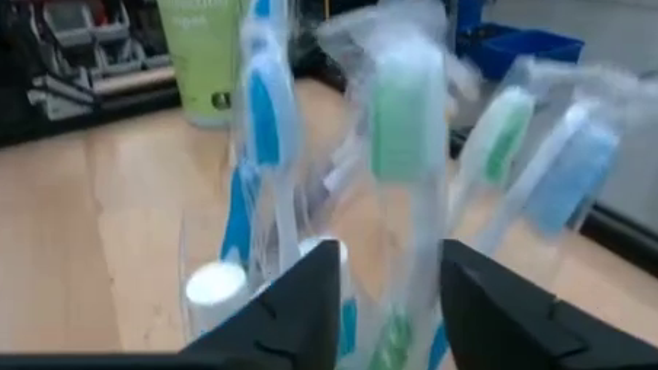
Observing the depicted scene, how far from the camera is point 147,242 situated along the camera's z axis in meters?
0.36

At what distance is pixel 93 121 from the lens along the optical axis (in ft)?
1.82

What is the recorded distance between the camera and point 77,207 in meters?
0.41

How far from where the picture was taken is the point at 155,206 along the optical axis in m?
0.40

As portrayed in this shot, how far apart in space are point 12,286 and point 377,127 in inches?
12.52

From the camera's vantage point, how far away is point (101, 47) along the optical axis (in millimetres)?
1880

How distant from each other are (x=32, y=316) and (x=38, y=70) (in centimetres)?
34.5

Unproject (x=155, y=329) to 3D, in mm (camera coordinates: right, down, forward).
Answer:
(-103, 86, 283)

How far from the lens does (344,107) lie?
22.03 inches

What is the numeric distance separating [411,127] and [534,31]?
3.32m

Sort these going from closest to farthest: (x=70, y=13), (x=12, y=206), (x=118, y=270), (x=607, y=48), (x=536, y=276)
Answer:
(x=536, y=276) < (x=118, y=270) < (x=12, y=206) < (x=70, y=13) < (x=607, y=48)

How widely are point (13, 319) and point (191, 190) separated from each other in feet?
0.54

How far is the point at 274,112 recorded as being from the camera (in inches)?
4.55

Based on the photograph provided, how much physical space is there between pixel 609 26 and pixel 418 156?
4.29 meters

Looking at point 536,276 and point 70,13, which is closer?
point 536,276

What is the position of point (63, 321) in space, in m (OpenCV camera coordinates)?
(-0.164, 0.084, 0.294)

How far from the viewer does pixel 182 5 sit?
0.46 meters

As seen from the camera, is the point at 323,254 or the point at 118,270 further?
the point at 118,270

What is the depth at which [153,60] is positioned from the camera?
198.2 cm

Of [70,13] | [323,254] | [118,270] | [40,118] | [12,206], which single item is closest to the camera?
[323,254]

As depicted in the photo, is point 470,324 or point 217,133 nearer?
point 470,324

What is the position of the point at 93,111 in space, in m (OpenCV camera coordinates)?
(-0.274, -0.086, 0.553)

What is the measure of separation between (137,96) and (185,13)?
0.17m
